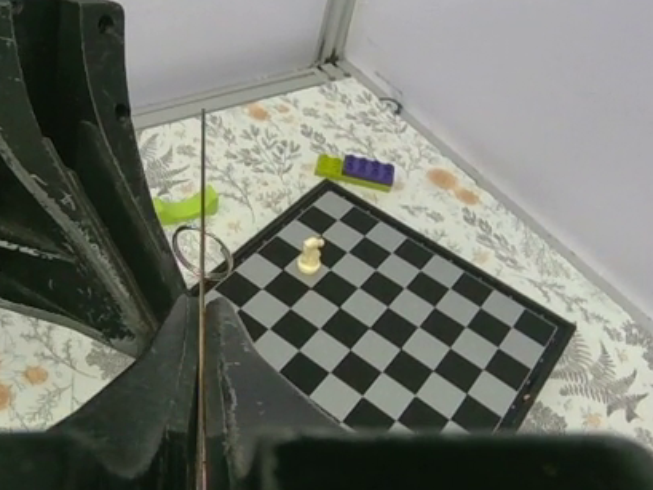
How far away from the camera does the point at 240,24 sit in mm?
972

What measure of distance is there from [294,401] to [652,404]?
2.411 ft

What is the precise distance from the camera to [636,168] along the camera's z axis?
79.8cm

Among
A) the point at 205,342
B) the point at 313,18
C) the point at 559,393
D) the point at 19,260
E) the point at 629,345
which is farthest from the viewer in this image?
the point at 313,18

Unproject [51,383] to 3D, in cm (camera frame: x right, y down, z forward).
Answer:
(-24.6, 12.5, 59.1)

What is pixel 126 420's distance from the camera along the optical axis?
8.0 centimetres

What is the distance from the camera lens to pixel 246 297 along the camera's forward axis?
68.6cm

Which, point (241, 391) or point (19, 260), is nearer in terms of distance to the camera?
point (241, 391)

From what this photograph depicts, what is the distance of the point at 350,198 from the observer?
32.49 inches

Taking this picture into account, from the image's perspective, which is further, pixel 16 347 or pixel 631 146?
pixel 631 146

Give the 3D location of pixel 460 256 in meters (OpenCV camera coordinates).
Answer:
(0.148, 0.012, 0.828)

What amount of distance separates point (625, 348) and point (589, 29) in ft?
1.111

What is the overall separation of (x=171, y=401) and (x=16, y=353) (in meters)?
0.584

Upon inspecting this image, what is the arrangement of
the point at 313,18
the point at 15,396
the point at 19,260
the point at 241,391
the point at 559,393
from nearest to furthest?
the point at 241,391, the point at 19,260, the point at 15,396, the point at 559,393, the point at 313,18

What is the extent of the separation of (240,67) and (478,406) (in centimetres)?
61.3

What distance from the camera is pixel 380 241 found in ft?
2.569

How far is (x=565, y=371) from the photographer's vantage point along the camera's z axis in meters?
0.742

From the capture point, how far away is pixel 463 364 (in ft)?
2.267

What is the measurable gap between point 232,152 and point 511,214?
1.159ft

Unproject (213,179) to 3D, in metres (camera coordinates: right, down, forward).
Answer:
(-0.139, -0.079, 0.825)

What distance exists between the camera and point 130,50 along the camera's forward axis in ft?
2.915

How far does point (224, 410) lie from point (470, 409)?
60.2 cm

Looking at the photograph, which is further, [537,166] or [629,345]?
[537,166]
